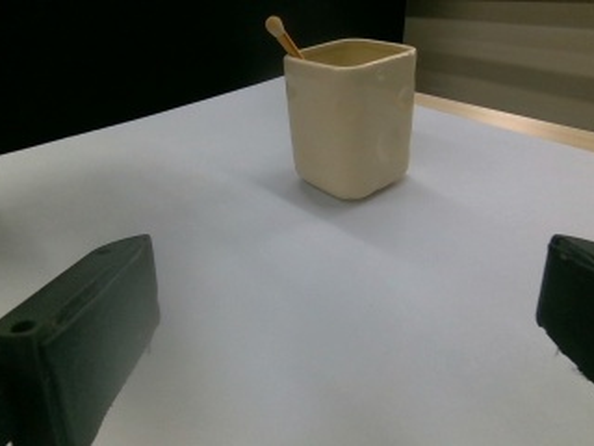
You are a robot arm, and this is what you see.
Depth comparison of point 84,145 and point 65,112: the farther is point 65,112.
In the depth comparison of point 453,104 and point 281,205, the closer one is point 281,205.
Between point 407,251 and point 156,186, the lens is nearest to point 407,251.
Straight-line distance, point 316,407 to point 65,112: 32.6 inches.
